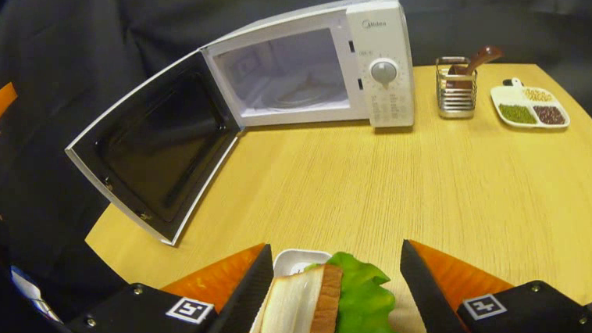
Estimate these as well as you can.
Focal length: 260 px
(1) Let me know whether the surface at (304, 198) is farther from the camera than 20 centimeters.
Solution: Yes
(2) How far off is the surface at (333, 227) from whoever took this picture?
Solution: 12.3 inches
